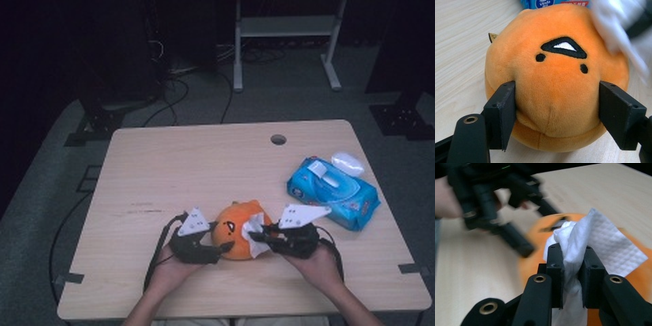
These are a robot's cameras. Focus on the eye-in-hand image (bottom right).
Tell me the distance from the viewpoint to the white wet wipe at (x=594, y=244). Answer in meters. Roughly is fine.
0.10 meters.
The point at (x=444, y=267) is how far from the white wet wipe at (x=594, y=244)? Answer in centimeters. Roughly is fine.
23 centimeters.
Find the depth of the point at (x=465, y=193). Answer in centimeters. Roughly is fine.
14 centimeters.
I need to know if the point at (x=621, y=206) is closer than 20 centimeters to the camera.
No.
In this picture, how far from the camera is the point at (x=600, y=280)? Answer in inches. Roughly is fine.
3 inches.
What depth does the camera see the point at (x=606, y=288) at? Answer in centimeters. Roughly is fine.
6 centimeters.
